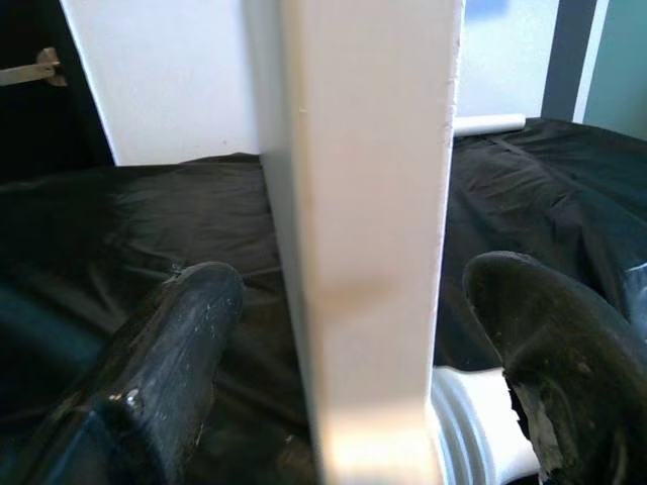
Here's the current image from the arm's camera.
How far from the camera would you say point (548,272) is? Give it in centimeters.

It's about 7.9 centimeters away.

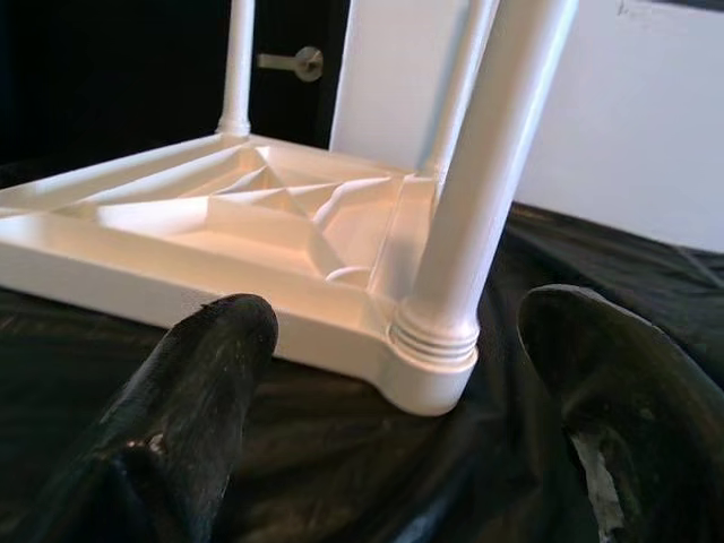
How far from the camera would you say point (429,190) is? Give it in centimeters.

It's about 69.0 centimeters away.

